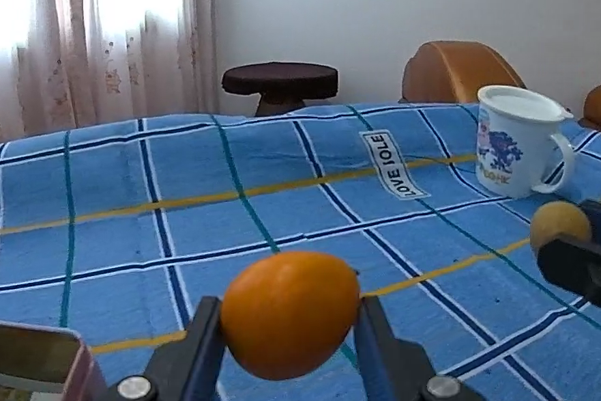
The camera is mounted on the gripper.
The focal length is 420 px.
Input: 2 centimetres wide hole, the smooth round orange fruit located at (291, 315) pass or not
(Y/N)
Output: N
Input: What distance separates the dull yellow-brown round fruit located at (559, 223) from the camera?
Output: 127 millimetres
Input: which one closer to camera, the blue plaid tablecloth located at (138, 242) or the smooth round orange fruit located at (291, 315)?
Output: the smooth round orange fruit
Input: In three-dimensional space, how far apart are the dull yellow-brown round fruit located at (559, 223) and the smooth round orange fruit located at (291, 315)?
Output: 103 millimetres
